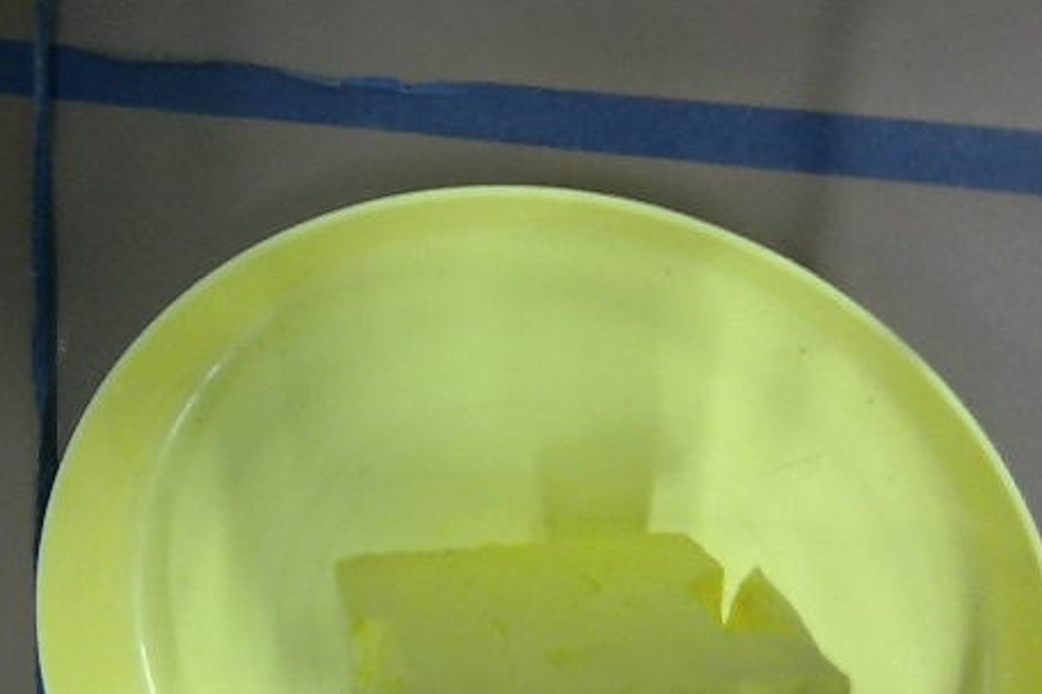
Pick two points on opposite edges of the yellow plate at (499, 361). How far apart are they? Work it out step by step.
Physical size ~ 18.3 cm
Opposite edges: (44, 551), (1021, 501)
Size in the image = sqrt((1021 - 44)**2 + (551 - 501)**2) = 978 px
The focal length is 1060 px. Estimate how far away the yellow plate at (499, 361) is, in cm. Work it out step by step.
Distance from the camera = focal length * physical size / size in the image = 1060 * 18.3 / 978 = 19.8 cm
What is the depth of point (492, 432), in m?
0.204
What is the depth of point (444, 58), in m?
0.191
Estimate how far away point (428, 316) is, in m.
0.199
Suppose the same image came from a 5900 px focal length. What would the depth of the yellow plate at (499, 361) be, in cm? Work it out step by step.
Distance from the camera = focal length * physical size / size in the image = 5900 * 18.3 / 978 = 110.4 cm
